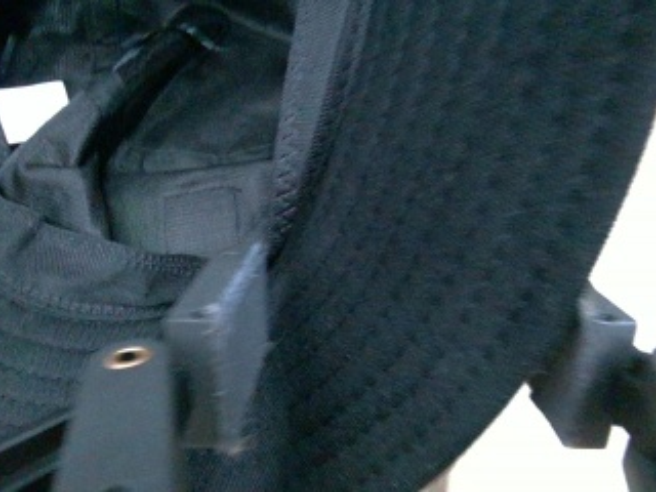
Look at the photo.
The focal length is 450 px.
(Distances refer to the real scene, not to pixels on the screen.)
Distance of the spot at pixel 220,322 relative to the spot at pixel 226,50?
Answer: 0.173 metres
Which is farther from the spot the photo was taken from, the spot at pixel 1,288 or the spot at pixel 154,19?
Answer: the spot at pixel 154,19
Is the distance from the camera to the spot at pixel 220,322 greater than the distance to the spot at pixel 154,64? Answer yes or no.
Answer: no
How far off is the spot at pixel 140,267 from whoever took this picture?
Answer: 0.160 metres
